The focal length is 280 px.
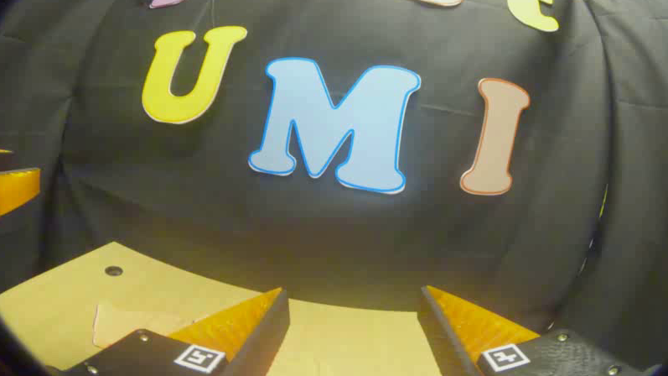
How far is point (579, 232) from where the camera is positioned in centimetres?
53.0

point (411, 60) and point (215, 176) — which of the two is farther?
point (215, 176)

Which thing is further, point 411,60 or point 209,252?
point 209,252

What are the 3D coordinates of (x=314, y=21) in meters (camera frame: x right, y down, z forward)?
(-0.055, -0.443, 0.521)

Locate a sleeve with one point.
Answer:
(127, 323)

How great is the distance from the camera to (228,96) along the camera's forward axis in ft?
1.84

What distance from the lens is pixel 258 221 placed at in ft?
1.98

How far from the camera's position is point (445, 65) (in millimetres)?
510

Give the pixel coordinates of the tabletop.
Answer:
(61, 288)

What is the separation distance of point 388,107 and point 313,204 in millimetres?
286

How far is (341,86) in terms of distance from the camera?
0.54m

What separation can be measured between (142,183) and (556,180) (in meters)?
1.11

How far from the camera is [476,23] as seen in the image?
1.564ft

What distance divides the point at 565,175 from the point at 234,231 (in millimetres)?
865

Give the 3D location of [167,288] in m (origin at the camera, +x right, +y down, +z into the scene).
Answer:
(-0.420, 0.285, 0.532)

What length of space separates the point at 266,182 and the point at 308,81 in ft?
0.88

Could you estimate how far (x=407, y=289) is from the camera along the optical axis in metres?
0.62

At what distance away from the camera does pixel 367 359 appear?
17.12 inches
